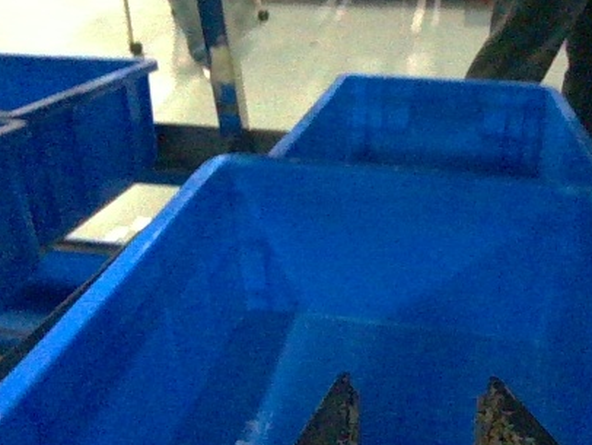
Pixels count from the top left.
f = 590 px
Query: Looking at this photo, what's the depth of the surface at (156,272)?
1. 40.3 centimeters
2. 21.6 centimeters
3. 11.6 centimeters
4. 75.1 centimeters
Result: 1.
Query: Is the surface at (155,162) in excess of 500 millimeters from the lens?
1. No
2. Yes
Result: 2.
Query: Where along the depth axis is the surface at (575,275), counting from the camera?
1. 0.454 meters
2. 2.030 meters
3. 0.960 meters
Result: 1.
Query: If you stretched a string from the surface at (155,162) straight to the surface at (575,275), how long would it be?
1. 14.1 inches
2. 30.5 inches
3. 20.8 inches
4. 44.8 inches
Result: 2.
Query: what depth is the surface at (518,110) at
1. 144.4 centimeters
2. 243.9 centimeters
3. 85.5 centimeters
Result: 3.
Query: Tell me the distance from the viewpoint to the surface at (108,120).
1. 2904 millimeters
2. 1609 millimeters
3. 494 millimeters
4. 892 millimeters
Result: 4.
